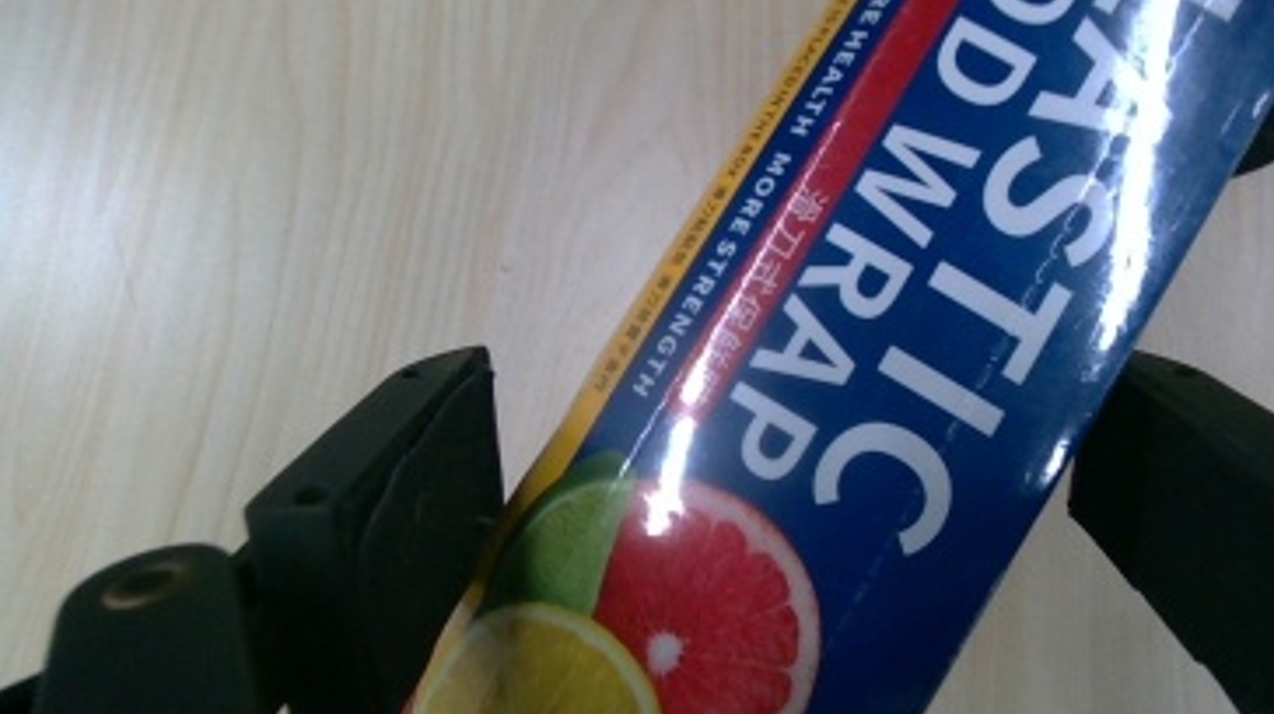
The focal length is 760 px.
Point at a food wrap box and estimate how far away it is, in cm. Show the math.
Pixel: (782, 491)
Edge pixels: (683, 230), (1066, 462)
Apparent size = sqrt((1066 - 683)^2 + (462 - 230)^2) = 448 px
Real size ≈ 4.6 cm
Depth = focal length * real size / apparent size = 760 * 4.6 / 448 = 7.8 cm
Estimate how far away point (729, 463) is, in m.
0.079
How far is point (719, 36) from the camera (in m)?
0.240
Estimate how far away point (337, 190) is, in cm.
24.1
